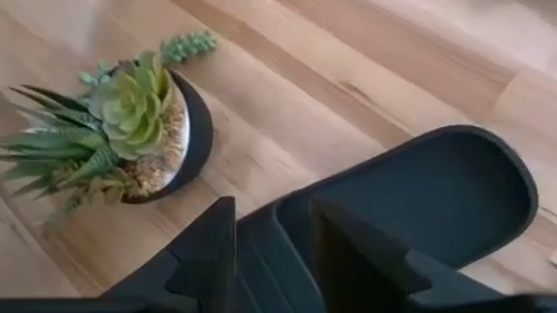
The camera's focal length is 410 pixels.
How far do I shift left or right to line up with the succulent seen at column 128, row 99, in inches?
Left 3 in.
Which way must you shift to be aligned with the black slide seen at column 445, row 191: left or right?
Right.
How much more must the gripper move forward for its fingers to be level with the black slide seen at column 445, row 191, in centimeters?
12 cm.
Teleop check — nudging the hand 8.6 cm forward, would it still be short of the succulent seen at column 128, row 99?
Yes.
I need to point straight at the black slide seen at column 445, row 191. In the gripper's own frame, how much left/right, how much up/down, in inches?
Right 4 in, down 2 in.
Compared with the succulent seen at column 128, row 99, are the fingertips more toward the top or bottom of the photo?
Bottom.
